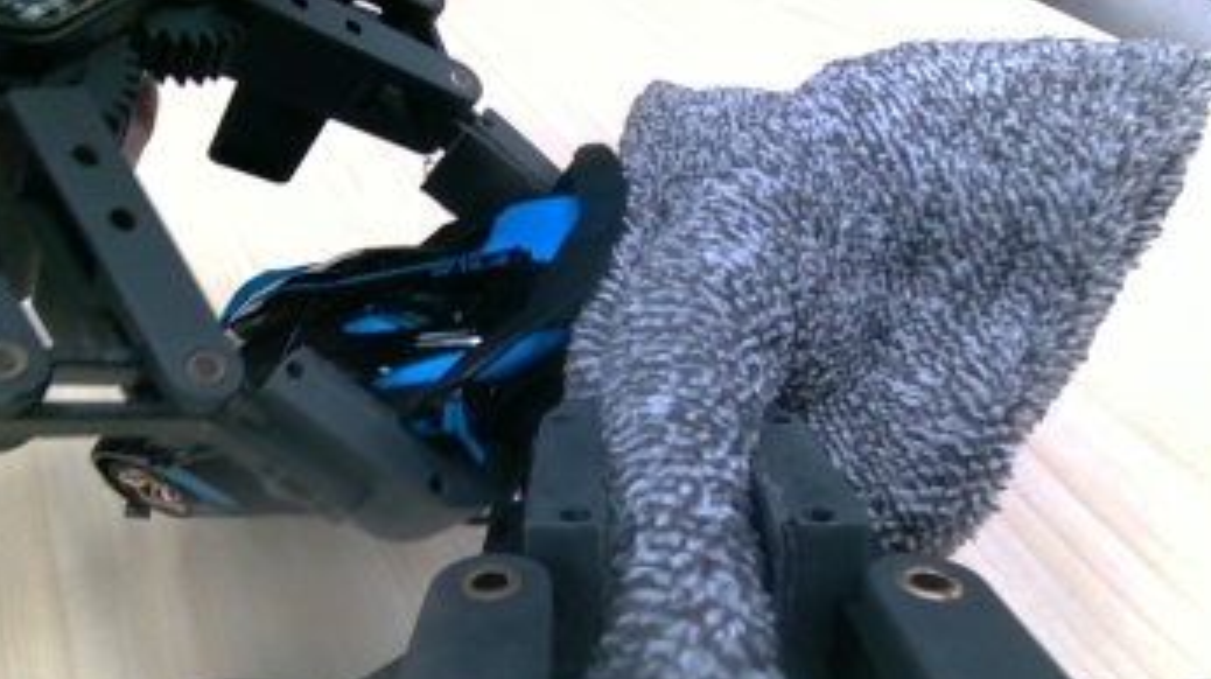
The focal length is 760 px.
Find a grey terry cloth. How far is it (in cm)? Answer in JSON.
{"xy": [894, 218], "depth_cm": 10.5}
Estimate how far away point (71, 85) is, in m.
0.108
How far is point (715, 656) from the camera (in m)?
0.071
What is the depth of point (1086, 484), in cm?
22.0
